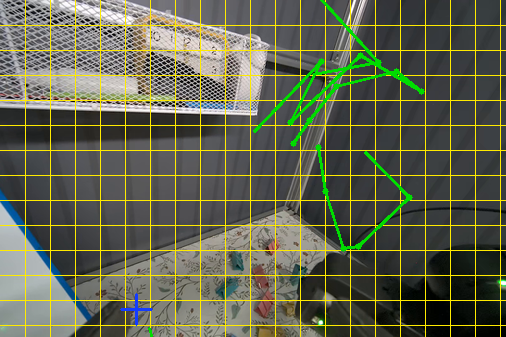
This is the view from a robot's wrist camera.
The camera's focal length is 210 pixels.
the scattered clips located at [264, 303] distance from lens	448 mm.
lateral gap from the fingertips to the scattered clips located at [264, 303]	Right 82 mm.
